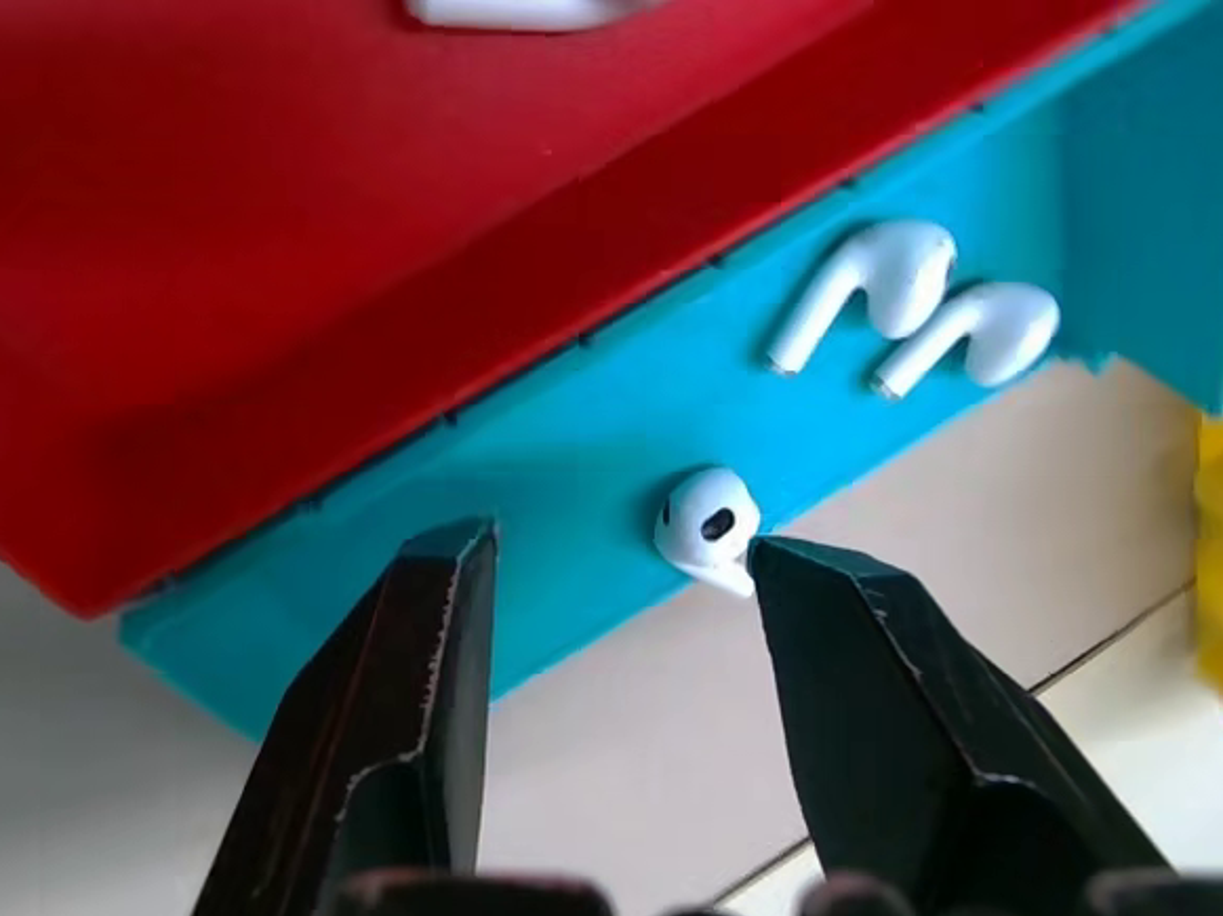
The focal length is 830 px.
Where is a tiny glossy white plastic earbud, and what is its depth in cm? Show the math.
Location: (1007, 316)
Edges: (901, 344), (1058, 327)
Span in pixels = √((1058 − 901)² + (344 − 327)²) = 158 px
Real span ≈ 2.4 cm
Distance = focal length × real span ÷ span in pixels = 830 × 2.4 ÷ 158 = 12.6 cm
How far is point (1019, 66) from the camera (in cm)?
9.0
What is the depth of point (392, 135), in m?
0.093
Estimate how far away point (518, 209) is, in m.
0.105
